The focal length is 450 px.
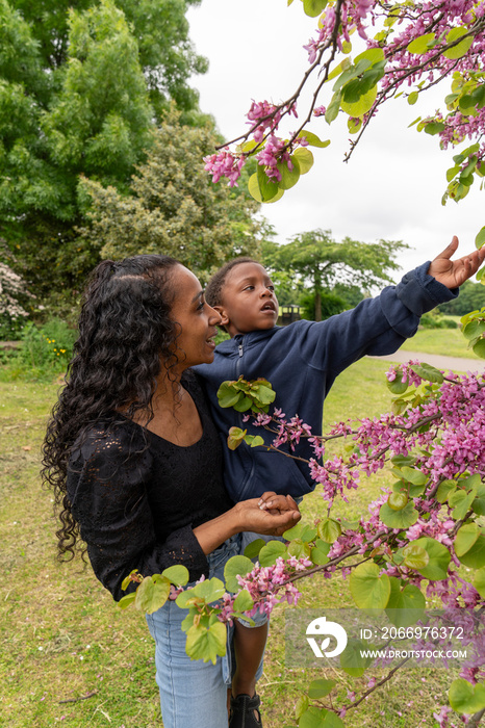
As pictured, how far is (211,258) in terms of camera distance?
26.1ft

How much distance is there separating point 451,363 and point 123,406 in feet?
40.0

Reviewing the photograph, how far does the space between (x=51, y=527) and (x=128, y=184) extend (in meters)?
7.70

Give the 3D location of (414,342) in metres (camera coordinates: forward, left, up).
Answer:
(18.55, -7.04, 0.87)

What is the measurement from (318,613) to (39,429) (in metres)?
4.36

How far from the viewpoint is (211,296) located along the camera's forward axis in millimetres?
1786

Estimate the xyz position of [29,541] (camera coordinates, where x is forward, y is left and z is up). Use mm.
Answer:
(3541, 1660, -1384)

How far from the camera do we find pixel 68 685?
230 centimetres

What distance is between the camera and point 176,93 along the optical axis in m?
11.3

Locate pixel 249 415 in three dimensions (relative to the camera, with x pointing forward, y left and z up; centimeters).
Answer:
(143, -2, -16)

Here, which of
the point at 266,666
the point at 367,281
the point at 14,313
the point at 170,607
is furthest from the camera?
the point at 367,281

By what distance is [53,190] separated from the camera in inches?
356

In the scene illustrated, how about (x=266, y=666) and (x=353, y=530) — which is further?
(x=266, y=666)

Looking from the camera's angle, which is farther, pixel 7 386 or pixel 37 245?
pixel 37 245

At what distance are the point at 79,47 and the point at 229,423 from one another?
33.8 ft

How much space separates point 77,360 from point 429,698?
7.55 feet

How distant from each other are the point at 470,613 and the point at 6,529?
12.3ft

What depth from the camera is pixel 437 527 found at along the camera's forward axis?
789 mm

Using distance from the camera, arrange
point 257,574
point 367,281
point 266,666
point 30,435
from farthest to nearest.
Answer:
1. point 367,281
2. point 30,435
3. point 266,666
4. point 257,574

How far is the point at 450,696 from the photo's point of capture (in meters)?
0.69

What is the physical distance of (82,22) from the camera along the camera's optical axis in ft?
28.8

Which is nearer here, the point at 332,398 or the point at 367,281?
the point at 332,398

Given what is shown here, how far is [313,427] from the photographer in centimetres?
141
